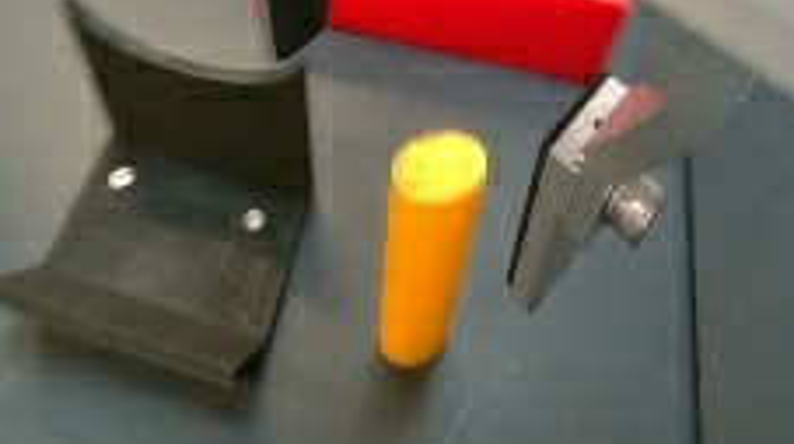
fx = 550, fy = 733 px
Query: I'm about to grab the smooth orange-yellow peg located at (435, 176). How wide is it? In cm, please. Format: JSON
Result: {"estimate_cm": 3.0}
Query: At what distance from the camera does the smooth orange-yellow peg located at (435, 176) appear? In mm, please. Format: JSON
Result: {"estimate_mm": 187}
